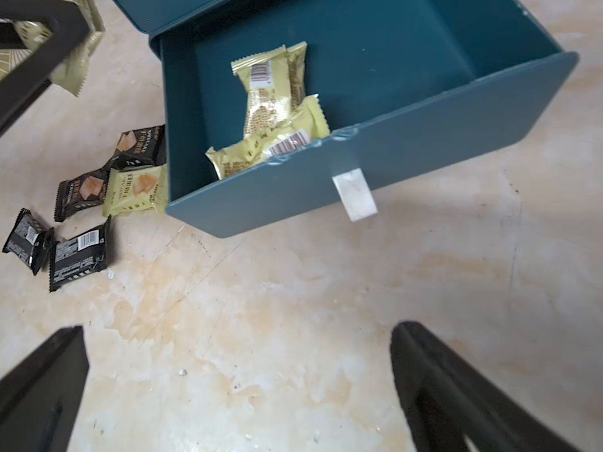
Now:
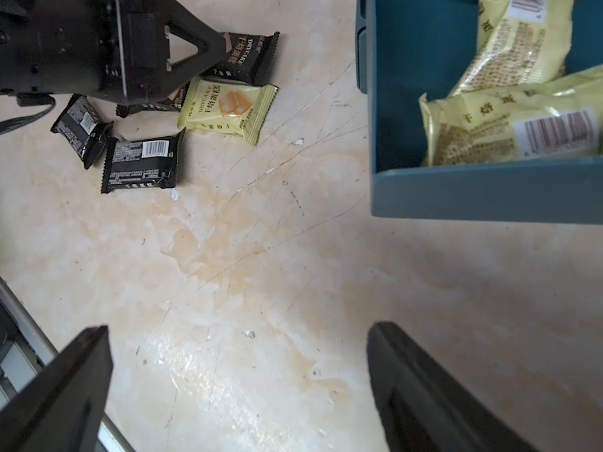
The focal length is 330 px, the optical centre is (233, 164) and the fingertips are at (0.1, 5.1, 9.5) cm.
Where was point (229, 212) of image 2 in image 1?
[154, 274]
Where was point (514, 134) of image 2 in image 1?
[265, 157]
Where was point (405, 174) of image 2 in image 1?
[192, 196]
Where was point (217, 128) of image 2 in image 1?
[136, 207]
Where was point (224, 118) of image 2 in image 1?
[137, 197]
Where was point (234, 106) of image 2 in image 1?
[143, 185]
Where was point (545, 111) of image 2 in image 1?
[278, 138]
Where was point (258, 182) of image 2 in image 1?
[173, 241]
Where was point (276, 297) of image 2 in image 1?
[199, 333]
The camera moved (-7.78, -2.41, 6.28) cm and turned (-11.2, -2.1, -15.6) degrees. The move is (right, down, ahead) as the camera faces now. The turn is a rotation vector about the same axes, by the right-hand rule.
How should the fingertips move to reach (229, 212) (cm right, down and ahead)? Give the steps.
Match in image 1: (154, 274)
Lens distortion: small
With the camera's turn undone = (154, 274) rotated by (11.2, 2.1, 15.6) degrees = (152, 184)
Shift in x = 152 - 229 = -77 px
Pixels from centre = 152 - 233 = -81 px
Depth = (focal length * move right - pixels from centre * move ahead) / shift = (330 * (-7.78) - (-81) * 6.28) / (-77) = (-2567.4 - (-508.68)) / (-77) = -2058.72 / (-77) = 26.7 cm
Right of the camera ≈ -0.4 cm
Down from the camera ≈ 3.6 cm
From the fingertips = (right, down, depth) - fingertips = (-0.4, 3.6, 26.7) - (0.1, 5.1, 9.5) = (-0.5, -1.5, 17.2) cm
Is that point where the fingertips would close? no
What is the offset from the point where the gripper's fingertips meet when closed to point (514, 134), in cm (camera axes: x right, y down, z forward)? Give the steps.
Match in image 1: (265, 157)
Lens distortion: small
With the camera's turn undone = (265, 157) rotated by (11.2, 2.1, 15.6) degrees = (288, 103)
Shift in x = 288 - 514 = -226 px
Pixels from centre = 288 - 233 = 55 px
Depth = (focal length * move right - pixels from centre * move ahead) / shift = (330 * (-7.78) - 55 * 6.28) / (-226) = (-2567.4 - 345.4) / (-226) = -2912.8 / (-226) = 12.9 cm
Right of the camera = (x - centre x) * depth / focal length = (514 - 233) * 12.9 / 330 = 11.0 cm
Down from the camera = (y - centre y) * depth / focal length = (134 - 164) * 12.9 / 330 = -1.2 cm
From the fingertips = (right, down, depth) - fingertips = (11.0, -1.2, 12.9) - (0.1, 5.1, 9.5) = (10.9, -6.3, 3.4) cm
Is that point where the fingertips would close? no
